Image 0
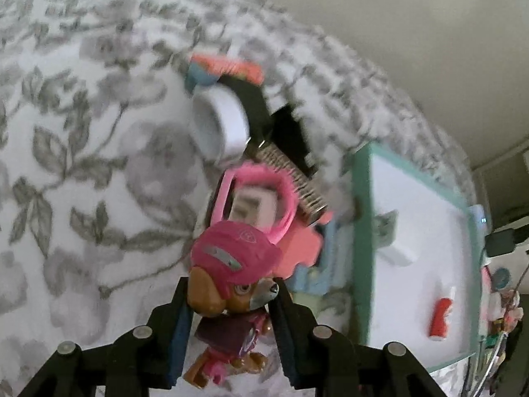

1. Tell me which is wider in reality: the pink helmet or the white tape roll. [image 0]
The white tape roll.
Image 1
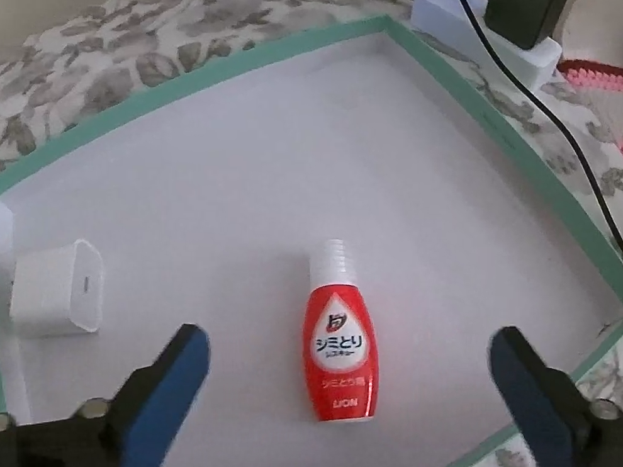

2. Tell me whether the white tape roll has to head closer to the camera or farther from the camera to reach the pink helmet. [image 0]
Closer.
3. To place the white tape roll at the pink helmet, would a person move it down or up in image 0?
Down.
